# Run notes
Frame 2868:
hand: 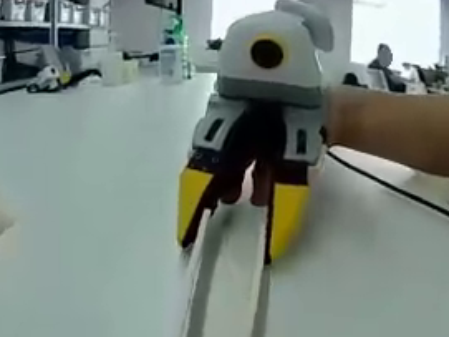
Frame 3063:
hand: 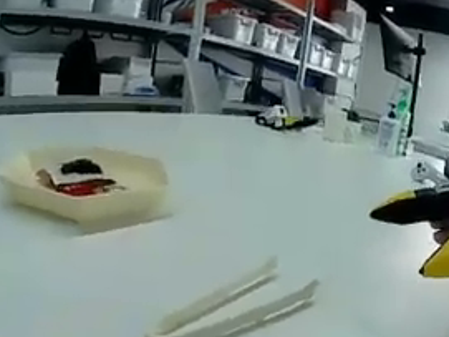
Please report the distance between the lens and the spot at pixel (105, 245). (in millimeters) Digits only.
293

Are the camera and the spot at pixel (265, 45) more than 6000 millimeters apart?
No.

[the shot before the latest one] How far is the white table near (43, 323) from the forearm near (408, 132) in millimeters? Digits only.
332

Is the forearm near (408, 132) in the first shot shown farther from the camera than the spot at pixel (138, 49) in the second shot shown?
No.

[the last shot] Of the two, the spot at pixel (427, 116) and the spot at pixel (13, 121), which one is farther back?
spot at pixel (427, 116)

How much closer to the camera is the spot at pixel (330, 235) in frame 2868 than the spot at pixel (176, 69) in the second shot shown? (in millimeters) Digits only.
2863

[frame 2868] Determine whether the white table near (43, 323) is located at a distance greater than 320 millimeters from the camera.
No.

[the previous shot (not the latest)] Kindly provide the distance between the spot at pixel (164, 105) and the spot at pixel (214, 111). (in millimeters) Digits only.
479

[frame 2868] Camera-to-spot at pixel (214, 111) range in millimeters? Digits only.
258

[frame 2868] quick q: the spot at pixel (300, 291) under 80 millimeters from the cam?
No.

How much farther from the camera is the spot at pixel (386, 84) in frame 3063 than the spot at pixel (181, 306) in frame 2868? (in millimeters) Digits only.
4577

